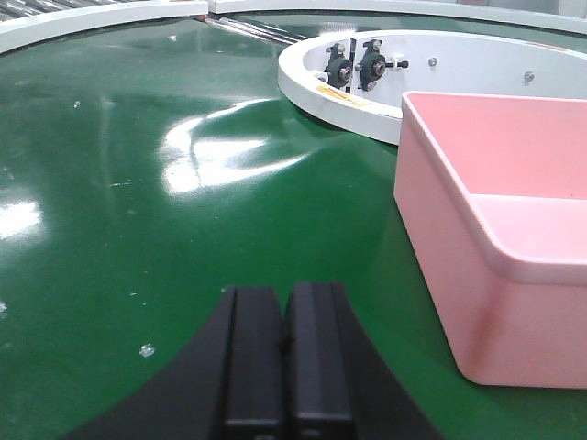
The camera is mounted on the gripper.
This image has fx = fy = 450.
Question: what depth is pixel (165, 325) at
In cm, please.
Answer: 29.5

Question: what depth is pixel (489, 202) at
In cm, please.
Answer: 43.9

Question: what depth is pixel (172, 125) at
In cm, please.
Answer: 58.5

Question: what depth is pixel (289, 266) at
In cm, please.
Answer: 35.2

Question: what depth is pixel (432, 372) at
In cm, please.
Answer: 27.3

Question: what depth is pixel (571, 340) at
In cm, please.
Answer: 23.4

